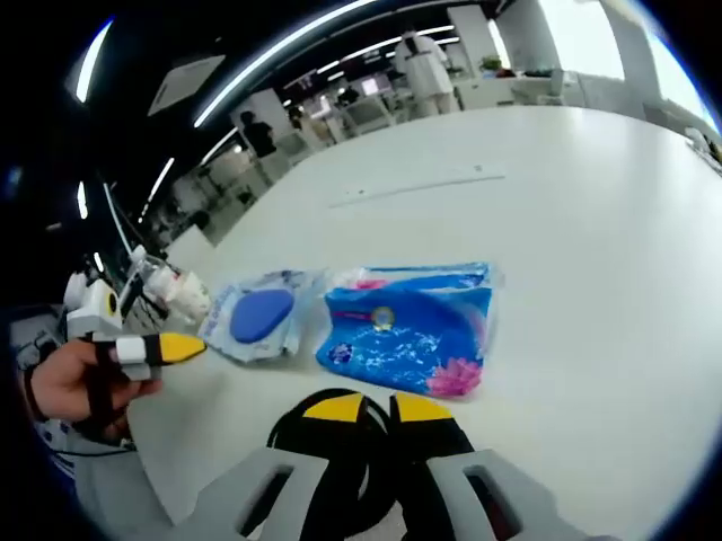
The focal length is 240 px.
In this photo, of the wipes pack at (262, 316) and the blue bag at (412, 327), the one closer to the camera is the blue bag.
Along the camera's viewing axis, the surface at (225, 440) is 162 mm out.
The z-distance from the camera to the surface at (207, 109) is 2565 mm.
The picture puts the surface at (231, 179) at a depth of 3349 mm.
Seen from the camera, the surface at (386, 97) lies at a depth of 2247 mm.
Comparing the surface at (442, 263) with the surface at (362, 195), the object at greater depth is the surface at (362, 195).
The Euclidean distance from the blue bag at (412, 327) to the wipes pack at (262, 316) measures 172 mm.
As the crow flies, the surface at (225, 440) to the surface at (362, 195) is 396 mm.
